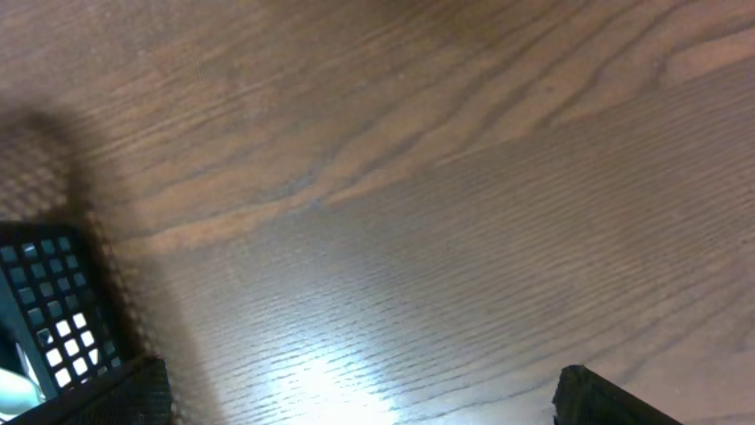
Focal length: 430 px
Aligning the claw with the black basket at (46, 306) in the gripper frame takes 174 mm to the left and 63 mm down.
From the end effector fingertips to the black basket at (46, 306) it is 224 mm.
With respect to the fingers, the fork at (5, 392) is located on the left.
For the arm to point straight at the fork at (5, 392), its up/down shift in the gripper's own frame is 143 mm down.
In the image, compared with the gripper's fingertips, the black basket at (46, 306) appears higher.
